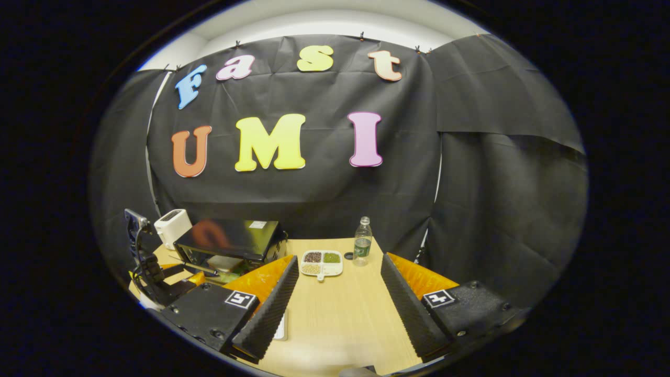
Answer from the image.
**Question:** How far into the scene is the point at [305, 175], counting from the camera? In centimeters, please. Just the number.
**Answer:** 76.0

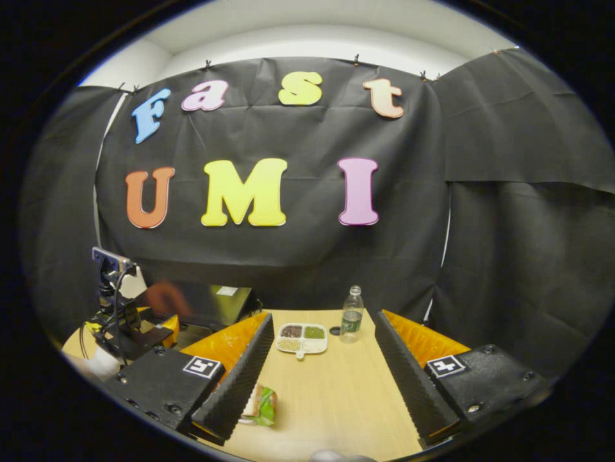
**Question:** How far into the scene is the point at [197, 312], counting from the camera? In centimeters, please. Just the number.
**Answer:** 41.7

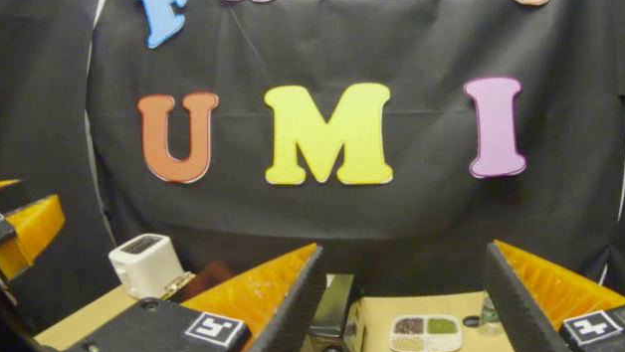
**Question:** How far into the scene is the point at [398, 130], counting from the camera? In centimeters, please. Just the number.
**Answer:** 79.8

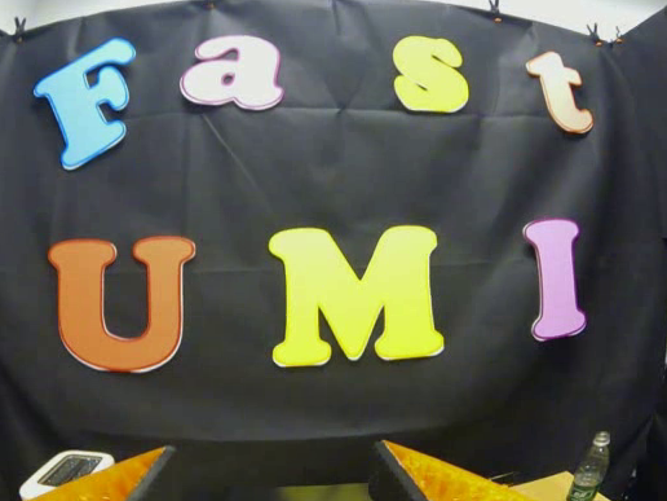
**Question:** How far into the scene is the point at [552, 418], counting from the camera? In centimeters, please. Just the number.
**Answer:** 80.2

